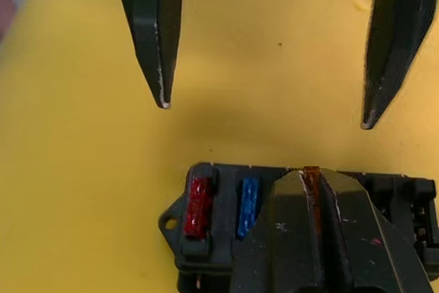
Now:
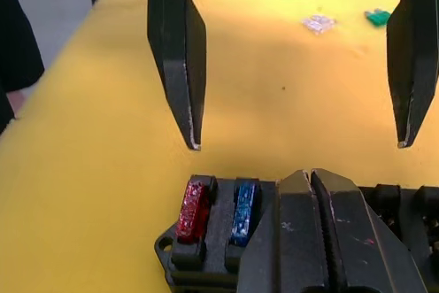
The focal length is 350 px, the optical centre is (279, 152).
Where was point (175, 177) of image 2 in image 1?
[160, 135]
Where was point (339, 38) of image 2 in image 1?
out of view
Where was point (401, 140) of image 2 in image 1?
moved
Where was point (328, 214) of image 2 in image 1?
on the gripper
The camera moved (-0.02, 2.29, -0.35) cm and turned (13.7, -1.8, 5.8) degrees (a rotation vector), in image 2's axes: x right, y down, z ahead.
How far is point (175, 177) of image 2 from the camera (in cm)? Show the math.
Same point in image 1: (160, 135)
Lens distortion: small
With the camera's turn undone = (160, 135) rotated by (-13.7, 1.8, -5.8) degrees = (173, 231)
Disparity in y = 231 - 177 = 54 px
Pixels from centre = 231 - 152 = 79 px
Depth = (focal length * move down - pixels from centre * move ahead) / disparity = (350 * 2.29 - 79 * (-0.35)) / 54 = (801.5 - (-27.65)) / 54 = 829.15 / 54 = 15.4 cm
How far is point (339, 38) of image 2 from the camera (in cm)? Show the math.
Same point in image 1: out of view, so can't triangulate
Depth ~ 23.7 cm
